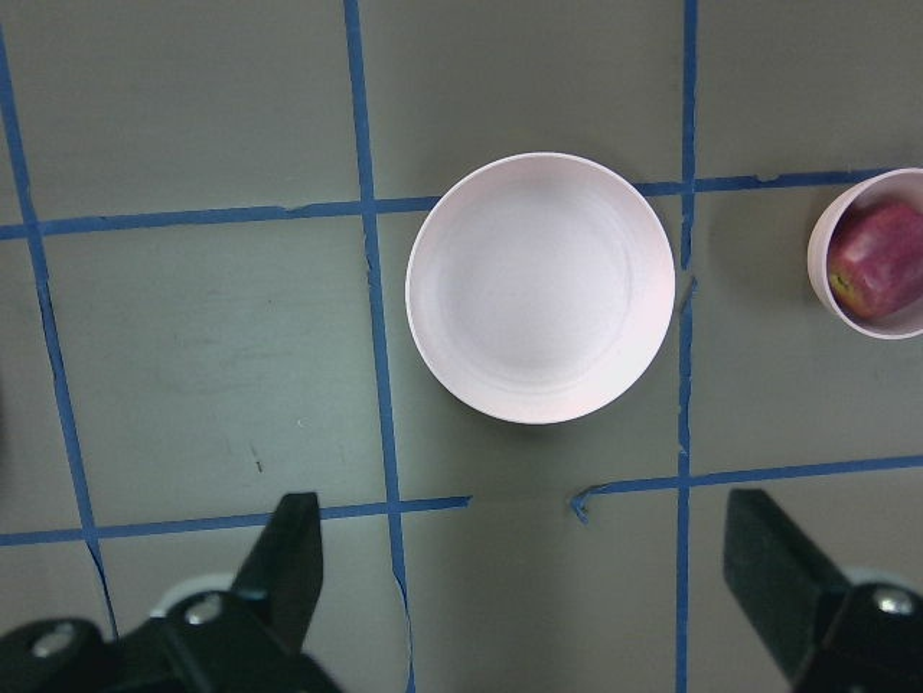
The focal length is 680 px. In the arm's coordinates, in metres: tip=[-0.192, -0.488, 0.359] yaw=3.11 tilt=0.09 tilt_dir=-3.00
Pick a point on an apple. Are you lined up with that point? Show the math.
Apple: at (876, 244)
Where the gripper would land: (456, 307)
Offset right in the picture ≈ 0.290 m
Offset up in the picture ≈ 0.042 m
Picture right, in the arm's axes = (cos(yaw), sin(yaw)) = (cos(3.11), sin(3.11)) = (-1.000, 0.032)
Picture up, in the arm's axes = (-sin(yaw), cos(yaw)) = (-0.032, -1.000)
Move = offset right × picture right + offset up × picture up = 0.290 × (-1.000, 0.032) + 0.042 × (-0.032, -1.000) = (-0.291, -0.033) m
Goal = tip + move = (-0.192, -0.488) + (-0.291, -0.033) = (-0.483, -0.521) m
Distance to move = √((-0.291)² + (-0.033)²) = 0.293 m
Lined up (within 0.02 m)? 0.293 ≥ 0.02, so no
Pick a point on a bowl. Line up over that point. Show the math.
Bowl: at (542, 280)
Where the gripper would land: (456, 307)
Offset right in the picture ≈ 0.066 m
Offset up in the picture ≈ 0.018 m
Picture right, in the arm's axes = (cos(yaw), sin(yaw)) = (cos(3.11), sin(3.11)) = (-1.000, 0.032)
Picture up, in the arm's axes = (-sin(yaw), cos(yaw)) = (-0.032, -1.000)
Move = offset right × picture right + offset up × picture up = 0.066 × (-1.000, 0.032) + 0.018 × (-0.032, -1.000) = (-0.067, -0.016) m
Goal = tip + move = (-0.192, -0.488) + (-0.067, -0.016) = (-0.259, -0.504) m
Distance to move = √((-0.067)² + (-0.016)²) = 0.069 m
Lined up before moving (within 0.02 m)? 0.069 ≥ 0.02, so no
